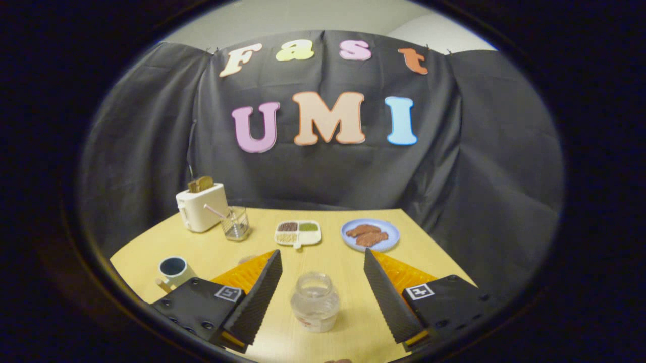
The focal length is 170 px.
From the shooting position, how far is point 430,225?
773 millimetres

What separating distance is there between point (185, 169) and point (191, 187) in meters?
0.585

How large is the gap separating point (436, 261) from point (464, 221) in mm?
483

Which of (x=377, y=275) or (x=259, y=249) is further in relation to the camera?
(x=259, y=249)

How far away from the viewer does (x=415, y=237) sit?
45.4 centimetres

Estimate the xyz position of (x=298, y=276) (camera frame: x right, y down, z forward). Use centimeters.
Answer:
(-6.5, 23.6, 32.9)

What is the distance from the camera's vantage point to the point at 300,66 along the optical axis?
646mm

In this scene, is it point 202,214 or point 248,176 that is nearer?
point 202,214

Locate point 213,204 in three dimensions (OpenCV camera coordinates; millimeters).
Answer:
(-454, 79, 549)

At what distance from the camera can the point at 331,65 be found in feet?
2.069

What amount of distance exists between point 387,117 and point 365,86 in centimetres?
20.8

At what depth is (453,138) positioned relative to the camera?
0.625m

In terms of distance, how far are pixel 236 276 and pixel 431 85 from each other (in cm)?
107.1

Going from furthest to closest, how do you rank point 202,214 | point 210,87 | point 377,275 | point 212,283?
point 210,87 → point 202,214 → point 377,275 → point 212,283

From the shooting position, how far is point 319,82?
0.667 meters

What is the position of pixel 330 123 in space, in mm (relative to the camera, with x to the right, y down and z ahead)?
(20, -344, 723)

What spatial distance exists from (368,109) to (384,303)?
0.808 metres

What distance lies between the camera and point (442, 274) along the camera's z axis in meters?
0.274

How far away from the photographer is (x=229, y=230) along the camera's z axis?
450mm

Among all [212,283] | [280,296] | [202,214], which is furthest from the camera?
[202,214]

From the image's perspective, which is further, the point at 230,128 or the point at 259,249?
the point at 230,128

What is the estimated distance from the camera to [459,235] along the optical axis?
0.618m

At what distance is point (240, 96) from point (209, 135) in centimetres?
35.8
